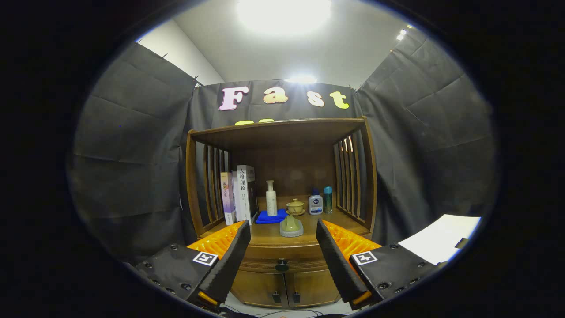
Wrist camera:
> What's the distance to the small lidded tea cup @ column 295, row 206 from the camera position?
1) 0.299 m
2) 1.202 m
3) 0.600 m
3
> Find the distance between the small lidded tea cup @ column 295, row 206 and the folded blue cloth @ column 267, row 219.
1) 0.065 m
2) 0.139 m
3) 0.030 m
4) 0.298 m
2
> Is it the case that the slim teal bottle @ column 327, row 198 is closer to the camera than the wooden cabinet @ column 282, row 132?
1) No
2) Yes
1
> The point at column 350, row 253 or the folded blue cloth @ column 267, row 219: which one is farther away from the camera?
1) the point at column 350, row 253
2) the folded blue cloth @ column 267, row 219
2
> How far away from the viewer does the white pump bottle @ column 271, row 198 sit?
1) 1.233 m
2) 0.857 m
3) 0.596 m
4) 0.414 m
3
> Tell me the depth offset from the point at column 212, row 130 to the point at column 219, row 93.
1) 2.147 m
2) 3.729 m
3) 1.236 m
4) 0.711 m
4
